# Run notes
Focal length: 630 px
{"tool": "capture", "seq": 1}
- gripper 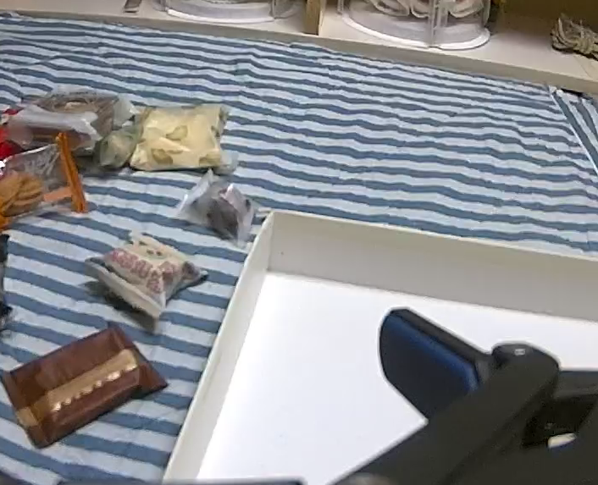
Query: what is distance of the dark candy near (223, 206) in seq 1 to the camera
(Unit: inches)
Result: 17.9 inches
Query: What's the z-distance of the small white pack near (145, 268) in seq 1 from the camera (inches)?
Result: 15.3 inches
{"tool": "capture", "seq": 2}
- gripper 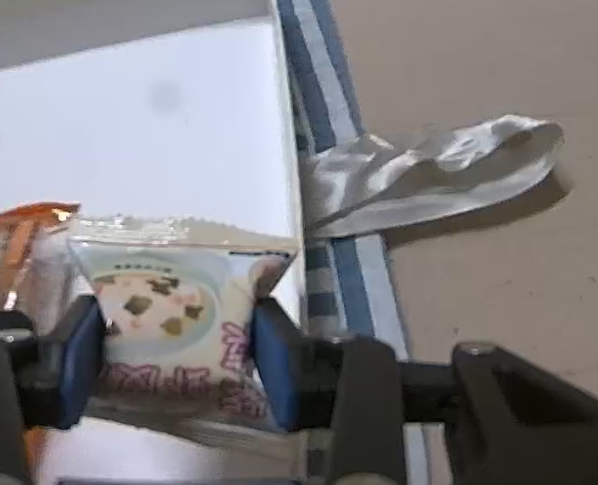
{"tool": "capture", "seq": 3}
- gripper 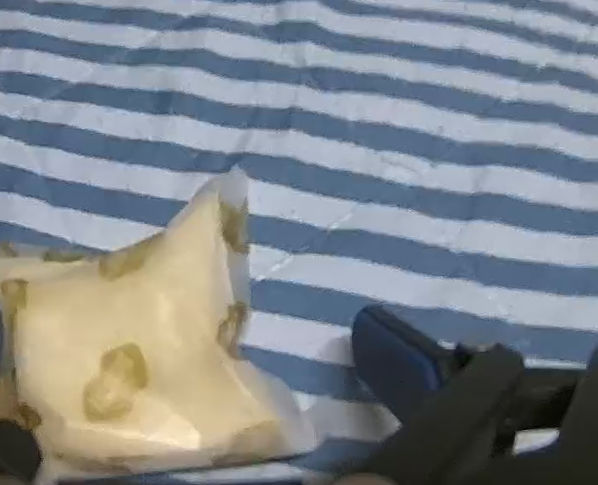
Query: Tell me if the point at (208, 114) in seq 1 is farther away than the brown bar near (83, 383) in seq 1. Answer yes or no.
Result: yes
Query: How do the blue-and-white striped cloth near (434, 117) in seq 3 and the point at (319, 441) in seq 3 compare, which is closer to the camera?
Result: the point at (319, 441) in seq 3
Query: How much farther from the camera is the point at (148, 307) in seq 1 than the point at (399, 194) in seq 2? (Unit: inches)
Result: 4.2 inches
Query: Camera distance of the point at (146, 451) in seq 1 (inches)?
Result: 12.7 inches
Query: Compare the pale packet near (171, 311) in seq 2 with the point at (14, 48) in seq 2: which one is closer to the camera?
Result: the pale packet near (171, 311) in seq 2
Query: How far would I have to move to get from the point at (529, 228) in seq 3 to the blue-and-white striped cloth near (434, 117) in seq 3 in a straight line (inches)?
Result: 2.1 inches
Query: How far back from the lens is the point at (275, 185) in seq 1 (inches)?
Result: 20.0 inches
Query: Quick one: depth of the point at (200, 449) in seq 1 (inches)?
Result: 12.4 inches
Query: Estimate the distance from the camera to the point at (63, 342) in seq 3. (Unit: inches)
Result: 5.8 inches
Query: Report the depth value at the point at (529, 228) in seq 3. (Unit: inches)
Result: 7.8 inches
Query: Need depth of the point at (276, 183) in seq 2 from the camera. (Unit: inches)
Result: 11.1 inches
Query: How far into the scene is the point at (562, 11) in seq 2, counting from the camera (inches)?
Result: 13.1 inches
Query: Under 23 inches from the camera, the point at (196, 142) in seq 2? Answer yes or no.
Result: yes
